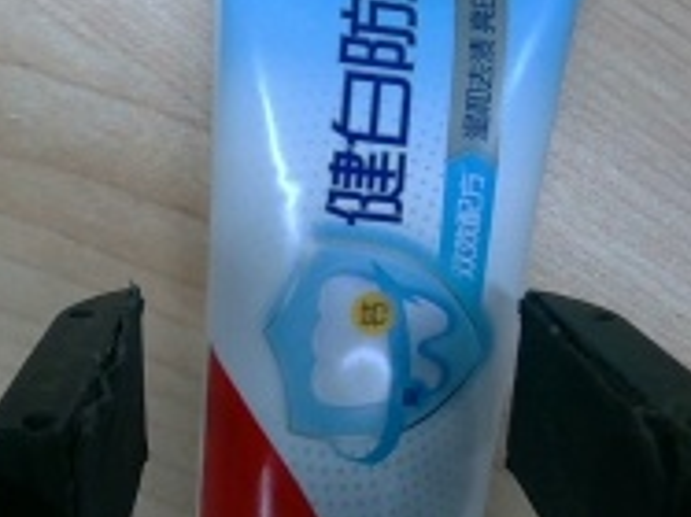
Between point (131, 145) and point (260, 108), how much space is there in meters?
0.03

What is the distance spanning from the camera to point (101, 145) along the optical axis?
0.12 metres

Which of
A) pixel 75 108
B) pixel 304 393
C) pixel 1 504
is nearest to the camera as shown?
pixel 1 504

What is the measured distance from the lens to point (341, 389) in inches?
4.11

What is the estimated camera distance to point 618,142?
13.2 centimetres

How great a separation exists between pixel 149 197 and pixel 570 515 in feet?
0.25

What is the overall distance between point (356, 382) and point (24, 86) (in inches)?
2.76

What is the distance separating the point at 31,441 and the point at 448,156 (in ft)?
0.22

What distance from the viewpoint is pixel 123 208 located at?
12.6 cm

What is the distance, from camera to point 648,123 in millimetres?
132

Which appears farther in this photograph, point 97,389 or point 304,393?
point 304,393

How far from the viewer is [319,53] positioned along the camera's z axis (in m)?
0.11

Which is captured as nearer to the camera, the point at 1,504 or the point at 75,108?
the point at 1,504

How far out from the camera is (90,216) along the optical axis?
126mm

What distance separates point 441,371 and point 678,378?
33 mm

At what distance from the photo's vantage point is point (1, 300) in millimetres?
125

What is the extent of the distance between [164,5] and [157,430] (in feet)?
0.22

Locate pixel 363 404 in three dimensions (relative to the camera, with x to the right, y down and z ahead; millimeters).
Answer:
(2, 19, 105)

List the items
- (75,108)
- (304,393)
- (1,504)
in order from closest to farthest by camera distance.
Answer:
(1,504) → (304,393) → (75,108)

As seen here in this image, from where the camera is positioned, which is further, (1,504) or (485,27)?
(485,27)

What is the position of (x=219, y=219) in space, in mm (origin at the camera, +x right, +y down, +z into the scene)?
(-17, -5, 109)

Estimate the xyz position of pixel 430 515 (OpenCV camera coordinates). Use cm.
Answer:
(1.1, 3.4, 10.8)

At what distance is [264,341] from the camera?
10.4 cm
